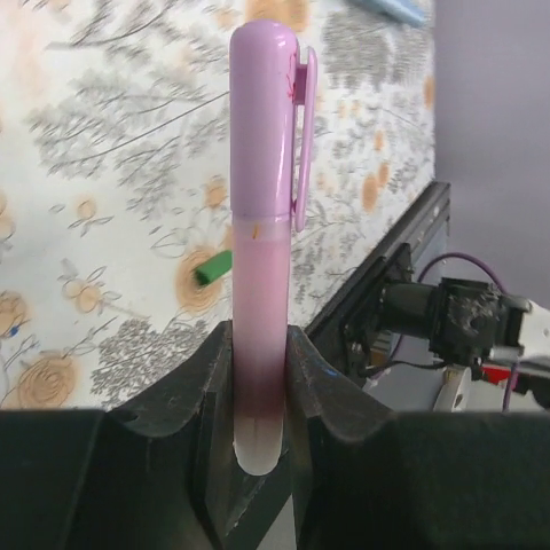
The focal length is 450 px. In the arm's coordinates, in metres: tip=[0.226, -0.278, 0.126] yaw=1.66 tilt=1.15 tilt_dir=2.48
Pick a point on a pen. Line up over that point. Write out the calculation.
Pen: at (270, 83)
Going straight down, the gripper lands at: (71, 298)
Error right in the picture ≈ -0.041 m (as if seen from straight overhead; perspective puts the point's pixel right of the landing spot)
Error up in the picture ≈ 0.066 m
Picture right, in the arm's axes = (cos(yaw), sin(yaw)) = (cos(1.66), sin(1.66)) = (-0.089, 0.996)
Picture up, in the arm's axes = (-sin(yaw), cos(yaw)) = (-0.996, -0.089)
Move = error right · picture right + error up · picture up = -0.041 · (-0.089, 0.996) + 0.066 · (-0.996, -0.089) = (-0.062, -0.047) m
Target = tip + move = (0.226, -0.278) + (-0.062, -0.047) = (0.164, -0.325) m
Distance to move = √((-0.062)² + (-0.047)²) = 0.078 m
Lined up before moving (within 0.02 m)? 0.078 ≥ 0.02, so no
